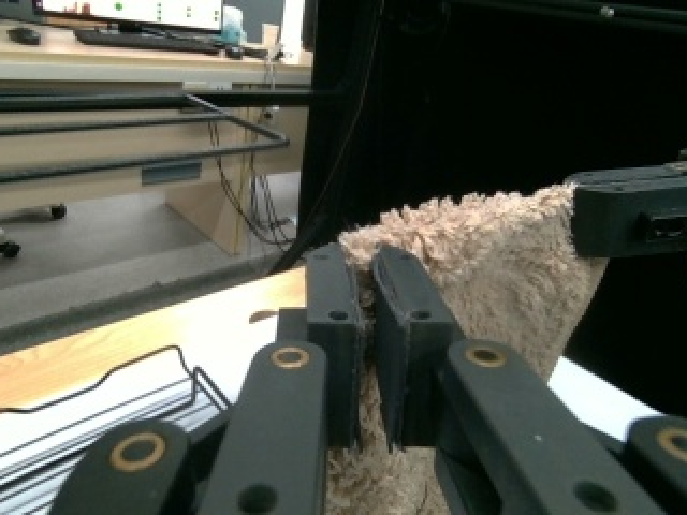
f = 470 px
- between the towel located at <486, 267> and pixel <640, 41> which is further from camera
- My answer is pixel <640, 41>.
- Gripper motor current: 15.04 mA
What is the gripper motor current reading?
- 15.04 mA
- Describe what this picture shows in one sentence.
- A black robot gripper reaches around a piece of beige material that another black gripper holds on the right, with a wooden table, a wire rack and a computer desk also in view.
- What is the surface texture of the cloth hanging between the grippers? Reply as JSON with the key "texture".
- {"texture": "fluffy"}
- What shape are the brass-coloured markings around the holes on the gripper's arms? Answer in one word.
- Round
